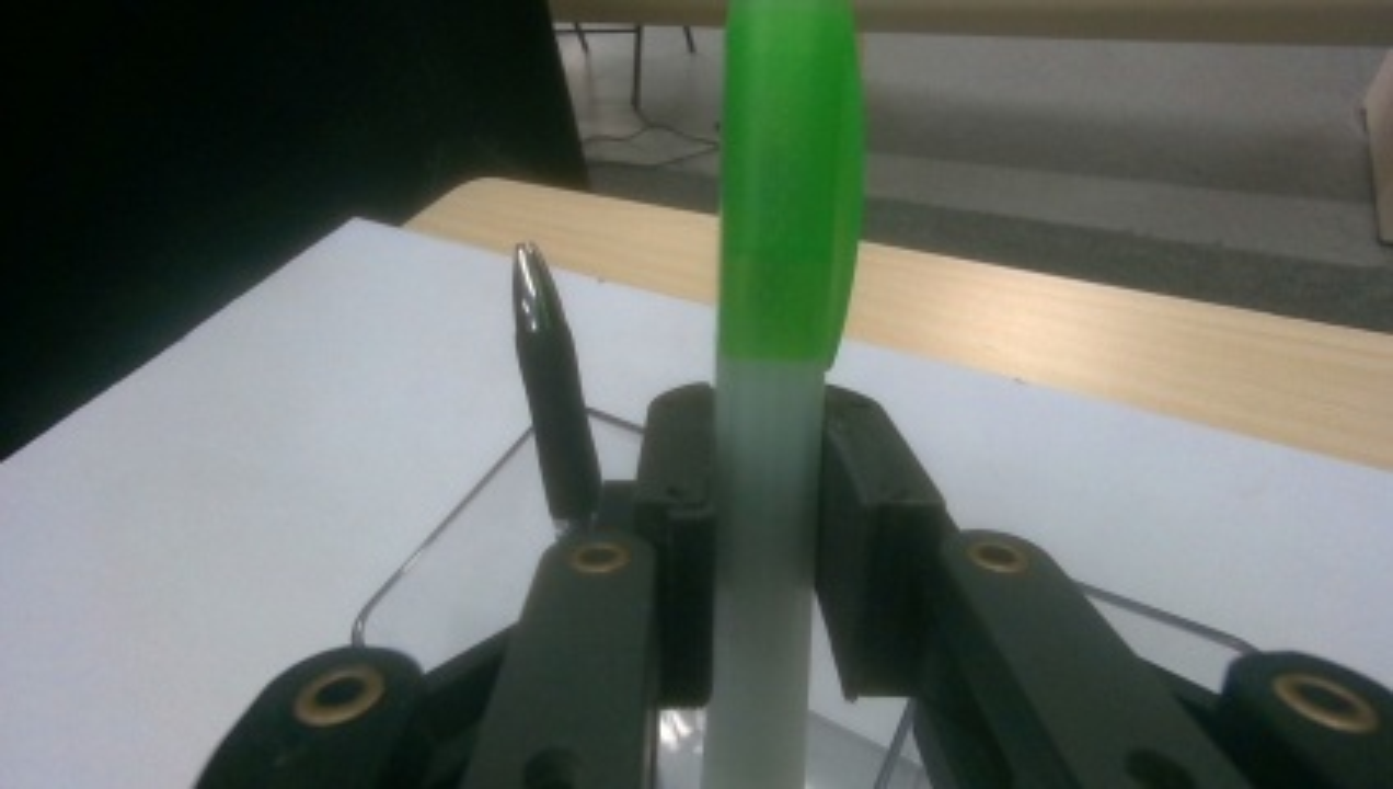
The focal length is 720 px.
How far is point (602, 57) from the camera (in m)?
2.456
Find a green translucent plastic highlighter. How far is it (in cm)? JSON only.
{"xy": [796, 126], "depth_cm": 7.5}
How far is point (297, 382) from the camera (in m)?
0.336
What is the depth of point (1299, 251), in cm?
128.7
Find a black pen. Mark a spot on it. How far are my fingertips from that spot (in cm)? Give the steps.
Where the fingertips would meet: at (751, 436), depth ≈ 11.2 cm
Black pen: at (550, 366), depth ≈ 13.6 cm
Ahead = object depth - fingertip depth = 13.6 - 11.2 = 2.4 cm
Right of the fingertips ≈ -3.6 cm
Down from the fingertips ≈ -1.2 cm
Total distance = √(ahead² + right² + down²) = √(2.4² + (-3.6)² + (-1.2)²) = 4.5 cm
